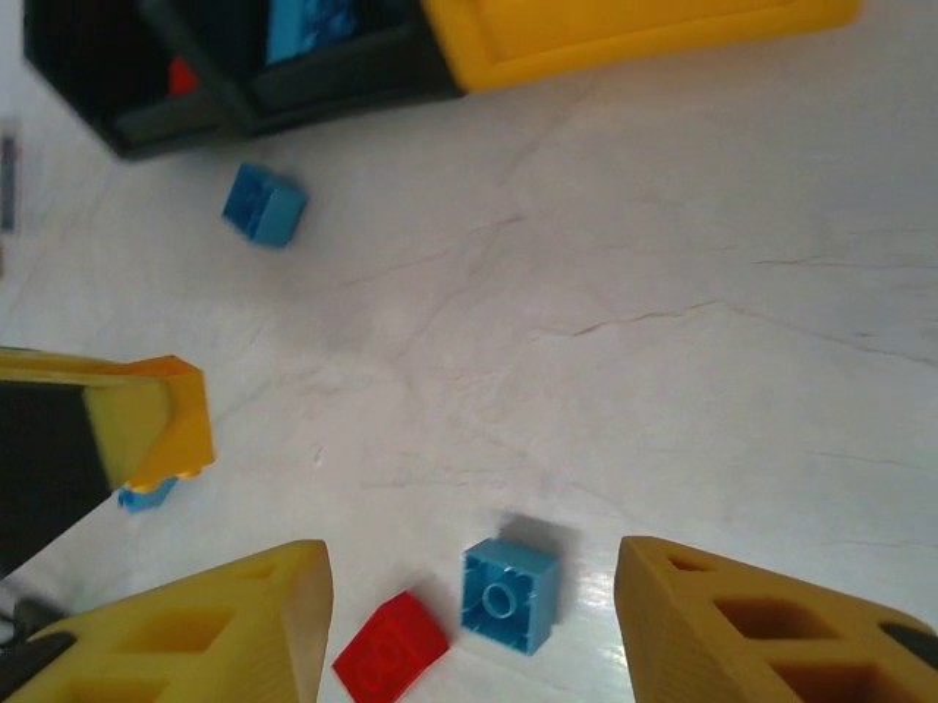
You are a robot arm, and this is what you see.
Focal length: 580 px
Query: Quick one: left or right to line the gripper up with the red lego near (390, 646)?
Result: left
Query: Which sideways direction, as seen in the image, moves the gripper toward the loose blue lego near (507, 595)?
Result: right
